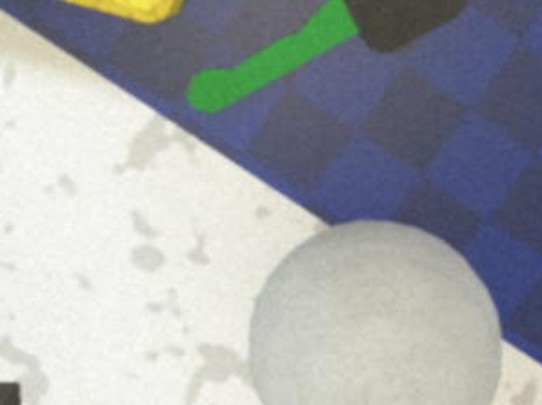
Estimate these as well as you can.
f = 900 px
(1) Which is more close to camera, the key near (361, 6) or the ball near (375, 349)?
Solution: the ball
(2) Give me the range from the camera to pixel (180, 62). (in centimeters)
Solution: roughly 16.4 cm
(3) Work out how far the ball near (375, 349) is from pixel (26, 140). (in centimeters)
Solution: roughly 7.7 cm
(4) How far is it from pixel (515, 164) over to the key near (361, 6) in centimeters?
Solution: roughly 4.2 cm
(5) From where this photo was taken, how far away is pixel (493, 244) in centimeters?
Solution: roughly 17.3 cm
(6) What's the camera's distance to pixel (240, 111) in centimeters?
Solution: roughly 16.6 cm
(7) How much distance lies between pixel (240, 111) and pixel (180, 62), point to point in centimeters?
Solution: roughly 1.4 cm
